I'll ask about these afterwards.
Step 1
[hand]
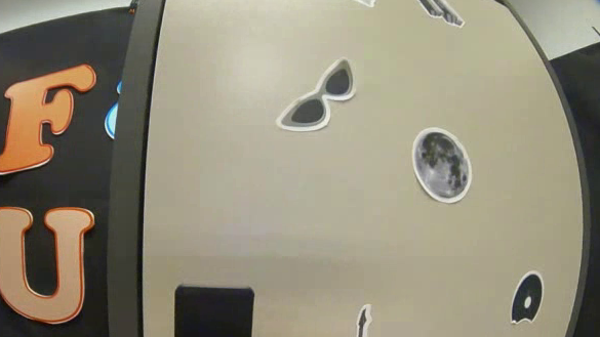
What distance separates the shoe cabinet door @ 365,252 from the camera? about 16.2 centimetres
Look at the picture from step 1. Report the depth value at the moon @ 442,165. about 18.4 centimetres
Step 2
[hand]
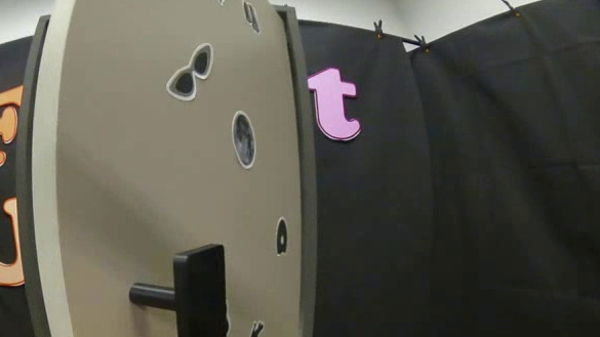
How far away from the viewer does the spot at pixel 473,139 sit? about 104.5 centimetres
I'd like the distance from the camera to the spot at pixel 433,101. about 117.3 centimetres
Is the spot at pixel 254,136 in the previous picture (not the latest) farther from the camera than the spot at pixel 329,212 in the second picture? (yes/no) no
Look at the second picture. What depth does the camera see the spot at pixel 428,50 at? about 119.1 centimetres
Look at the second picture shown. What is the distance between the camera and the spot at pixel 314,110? about 103.2 centimetres
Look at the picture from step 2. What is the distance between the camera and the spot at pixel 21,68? about 73.1 centimetres
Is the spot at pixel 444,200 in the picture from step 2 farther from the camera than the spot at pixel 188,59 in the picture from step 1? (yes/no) yes
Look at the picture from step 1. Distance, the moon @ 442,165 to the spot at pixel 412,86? about 5.6 centimetres
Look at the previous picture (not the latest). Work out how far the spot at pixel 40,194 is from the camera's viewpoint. about 58.5 centimetres
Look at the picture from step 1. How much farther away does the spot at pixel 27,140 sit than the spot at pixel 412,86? about 41.2 centimetres
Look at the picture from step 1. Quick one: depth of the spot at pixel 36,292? about 51.9 centimetres
